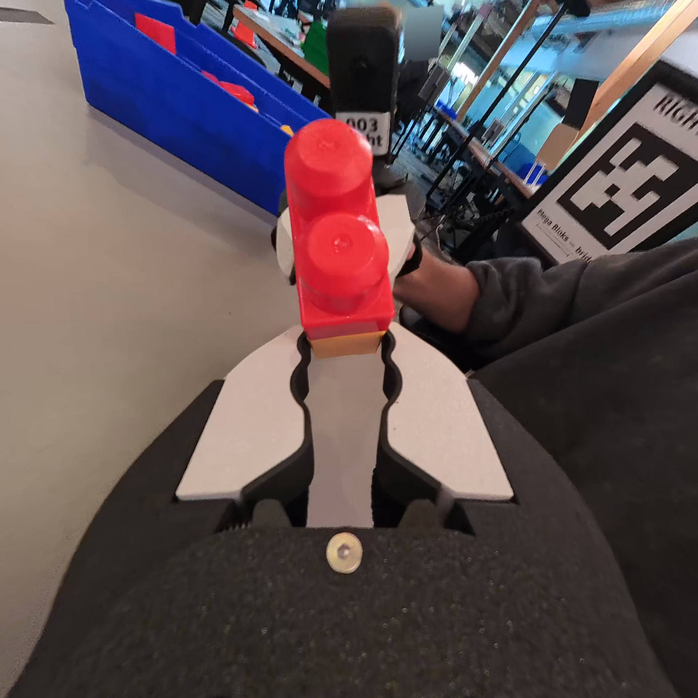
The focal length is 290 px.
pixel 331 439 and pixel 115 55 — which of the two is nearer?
pixel 331 439

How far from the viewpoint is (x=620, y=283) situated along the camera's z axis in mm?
346

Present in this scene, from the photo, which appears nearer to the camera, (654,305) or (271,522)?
(271,522)

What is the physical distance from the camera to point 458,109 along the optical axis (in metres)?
4.859

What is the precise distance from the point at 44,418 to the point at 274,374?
16.4 cm

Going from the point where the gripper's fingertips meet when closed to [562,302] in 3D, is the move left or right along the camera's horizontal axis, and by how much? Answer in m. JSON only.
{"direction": "right", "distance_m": 0.279}

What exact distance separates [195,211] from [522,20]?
6970 millimetres

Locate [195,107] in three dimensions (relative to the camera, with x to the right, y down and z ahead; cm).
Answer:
(-17.3, -27.2, 32.9)

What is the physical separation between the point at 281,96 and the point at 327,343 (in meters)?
0.552

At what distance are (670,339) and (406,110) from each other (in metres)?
3.963

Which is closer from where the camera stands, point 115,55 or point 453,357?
point 115,55

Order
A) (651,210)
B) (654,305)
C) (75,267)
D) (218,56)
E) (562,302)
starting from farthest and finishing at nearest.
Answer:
(651,210) → (218,56) → (562,302) → (654,305) → (75,267)

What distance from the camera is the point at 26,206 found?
235mm

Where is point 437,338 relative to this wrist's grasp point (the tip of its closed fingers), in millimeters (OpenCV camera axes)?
(143, -7, 328)

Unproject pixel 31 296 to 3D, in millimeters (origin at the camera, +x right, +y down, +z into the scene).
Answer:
(-214, -36, 198)

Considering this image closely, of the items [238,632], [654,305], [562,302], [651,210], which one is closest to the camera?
[238,632]

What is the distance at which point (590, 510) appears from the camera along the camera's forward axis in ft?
0.842

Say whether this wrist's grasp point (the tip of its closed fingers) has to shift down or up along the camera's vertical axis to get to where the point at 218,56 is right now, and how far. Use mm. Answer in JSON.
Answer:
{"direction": "up", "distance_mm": 441}

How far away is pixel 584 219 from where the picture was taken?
0.574m

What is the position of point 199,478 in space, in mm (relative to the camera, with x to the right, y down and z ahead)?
(-33, 28, 64)

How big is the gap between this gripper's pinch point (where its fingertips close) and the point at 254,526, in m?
0.099

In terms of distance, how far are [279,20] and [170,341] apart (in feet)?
7.872

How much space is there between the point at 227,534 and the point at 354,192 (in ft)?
0.301

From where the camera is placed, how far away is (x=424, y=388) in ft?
0.294

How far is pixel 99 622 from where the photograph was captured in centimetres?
4.5

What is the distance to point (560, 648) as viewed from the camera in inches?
1.55

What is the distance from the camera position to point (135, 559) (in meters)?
0.052
